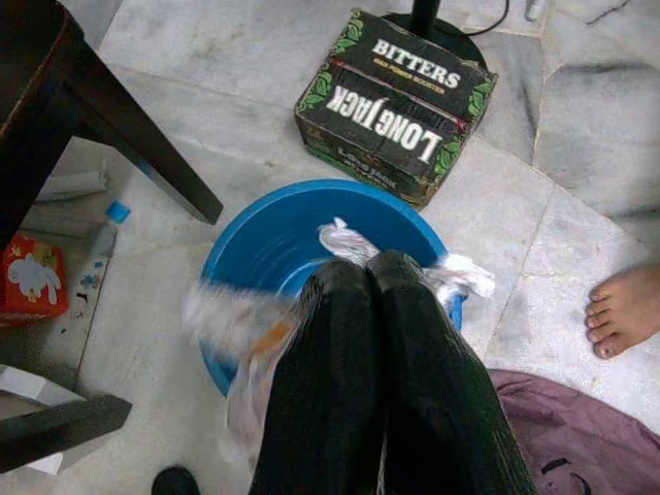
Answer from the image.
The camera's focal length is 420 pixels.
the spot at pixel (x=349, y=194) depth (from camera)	474 millimetres.
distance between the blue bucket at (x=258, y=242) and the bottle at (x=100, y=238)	352 millimetres.
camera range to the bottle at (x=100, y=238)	688 millimetres.
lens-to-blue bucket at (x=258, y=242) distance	491 millimetres.
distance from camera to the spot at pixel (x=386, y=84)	589 millimetres.
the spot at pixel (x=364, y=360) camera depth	62 millimetres.
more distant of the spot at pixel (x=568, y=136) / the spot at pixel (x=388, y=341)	The spot at pixel (x=568, y=136).
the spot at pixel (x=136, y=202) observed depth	703 millimetres.
